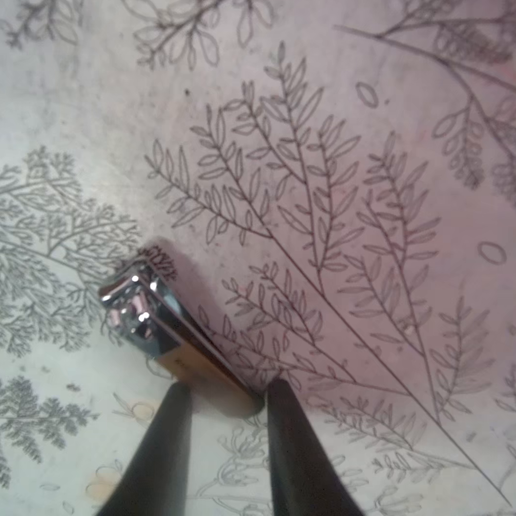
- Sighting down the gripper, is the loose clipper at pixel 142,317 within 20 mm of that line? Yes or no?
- No
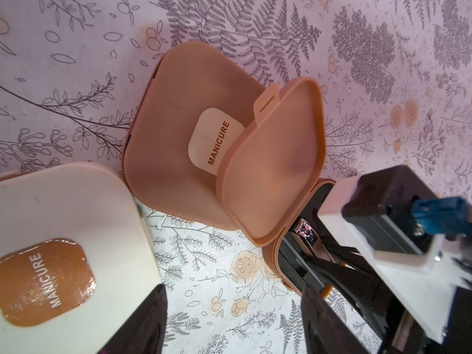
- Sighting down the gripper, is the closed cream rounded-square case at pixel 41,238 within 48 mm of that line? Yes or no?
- No
